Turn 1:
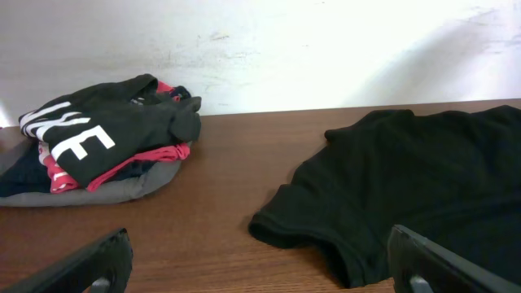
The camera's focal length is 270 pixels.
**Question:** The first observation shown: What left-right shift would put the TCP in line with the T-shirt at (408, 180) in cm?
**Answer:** right: 21.1 cm

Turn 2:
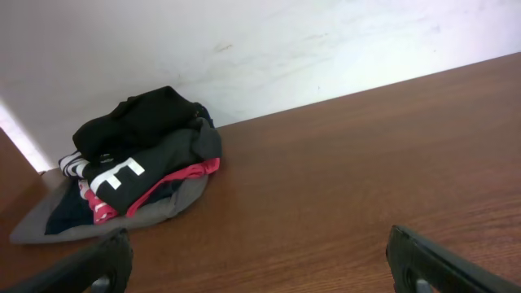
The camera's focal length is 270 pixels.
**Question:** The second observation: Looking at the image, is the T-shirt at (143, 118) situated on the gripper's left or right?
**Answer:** left

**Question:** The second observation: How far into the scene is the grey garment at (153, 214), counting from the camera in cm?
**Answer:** 36.5 cm

